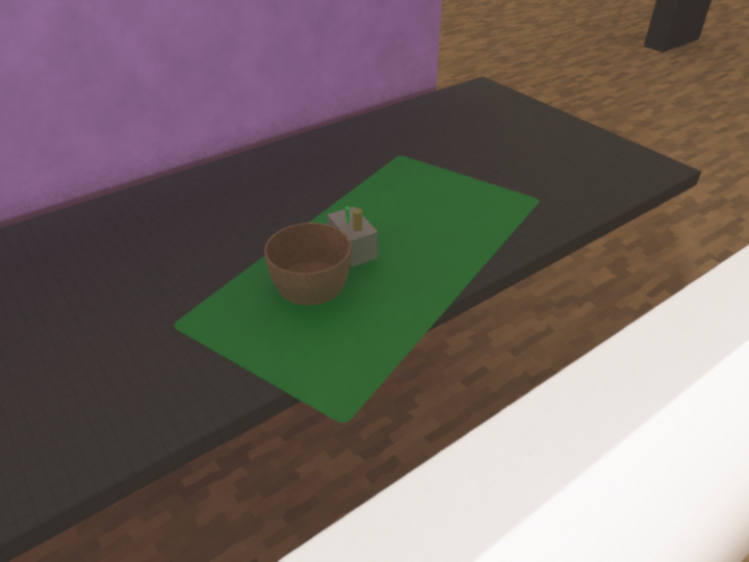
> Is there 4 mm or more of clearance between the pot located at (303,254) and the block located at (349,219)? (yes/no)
yes
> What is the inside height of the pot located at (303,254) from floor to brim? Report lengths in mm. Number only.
54
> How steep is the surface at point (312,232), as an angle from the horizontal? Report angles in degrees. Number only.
86
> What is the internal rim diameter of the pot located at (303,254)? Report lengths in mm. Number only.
101
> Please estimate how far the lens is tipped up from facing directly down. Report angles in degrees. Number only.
50
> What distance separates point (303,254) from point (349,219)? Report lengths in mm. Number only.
77
